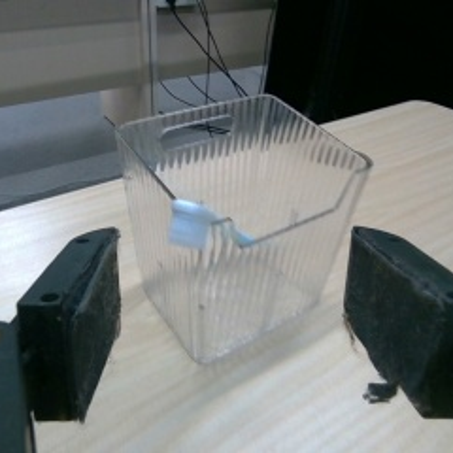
the container at pixel column 244, row 182 breadth - 127mm
the container at pixel column 244, row 182 camera depth - 289mm
